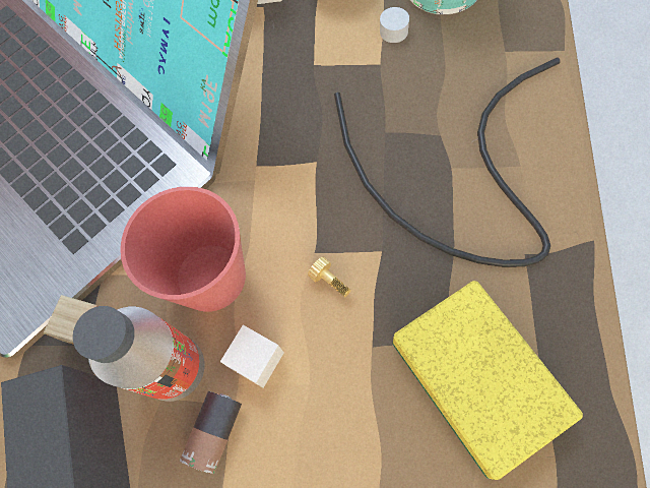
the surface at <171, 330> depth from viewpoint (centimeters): 36.9
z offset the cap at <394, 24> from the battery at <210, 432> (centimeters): 12.4
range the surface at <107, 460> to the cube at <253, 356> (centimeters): 11.7
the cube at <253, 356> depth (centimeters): 40.3
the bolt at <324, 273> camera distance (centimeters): 43.8
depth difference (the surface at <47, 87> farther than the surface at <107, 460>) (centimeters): 14.2
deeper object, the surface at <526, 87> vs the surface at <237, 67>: surface at <526, 87>
